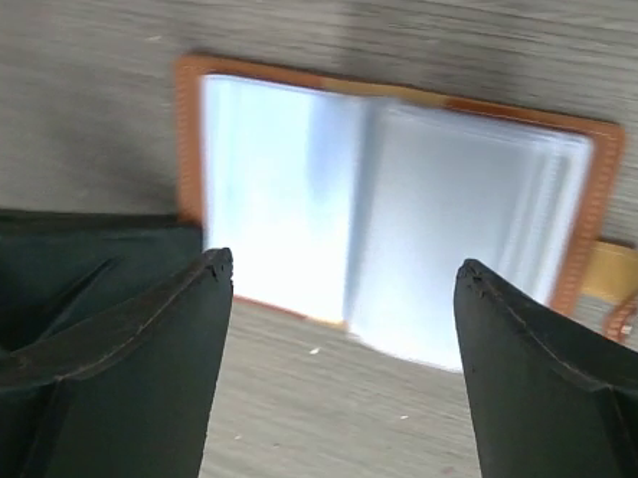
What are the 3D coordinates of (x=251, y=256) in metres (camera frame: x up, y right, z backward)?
(-0.007, -0.028, -0.235)

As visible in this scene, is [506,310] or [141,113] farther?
[141,113]

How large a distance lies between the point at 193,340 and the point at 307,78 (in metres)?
0.114

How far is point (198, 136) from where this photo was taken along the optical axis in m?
0.223

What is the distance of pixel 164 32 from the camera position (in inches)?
8.31

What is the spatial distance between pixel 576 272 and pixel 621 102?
6.1cm

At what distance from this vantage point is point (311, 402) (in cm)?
27.0

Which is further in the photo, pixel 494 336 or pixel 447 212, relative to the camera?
pixel 447 212

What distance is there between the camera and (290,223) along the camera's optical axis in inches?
8.70

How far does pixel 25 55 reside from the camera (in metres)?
0.238

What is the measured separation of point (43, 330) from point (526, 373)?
16.7 cm

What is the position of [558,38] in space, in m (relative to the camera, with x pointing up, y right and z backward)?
(0.062, 0.074, -0.166)

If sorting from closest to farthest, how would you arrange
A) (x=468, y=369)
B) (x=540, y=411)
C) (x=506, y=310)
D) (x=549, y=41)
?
(x=540, y=411) < (x=506, y=310) < (x=468, y=369) < (x=549, y=41)

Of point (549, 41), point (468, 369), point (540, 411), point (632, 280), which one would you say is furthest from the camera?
point (632, 280)

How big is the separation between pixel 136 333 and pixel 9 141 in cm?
21.1

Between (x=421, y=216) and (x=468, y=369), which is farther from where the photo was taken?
(x=421, y=216)

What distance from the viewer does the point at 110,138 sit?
0.793 feet

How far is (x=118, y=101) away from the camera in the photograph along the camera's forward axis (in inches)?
9.13

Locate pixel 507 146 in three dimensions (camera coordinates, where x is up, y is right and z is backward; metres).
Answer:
(0.031, 0.063, -0.184)

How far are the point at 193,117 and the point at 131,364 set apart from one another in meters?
0.152

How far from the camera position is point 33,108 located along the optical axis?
249mm

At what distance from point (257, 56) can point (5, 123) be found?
13.2 centimetres

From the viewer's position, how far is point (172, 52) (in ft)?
0.701
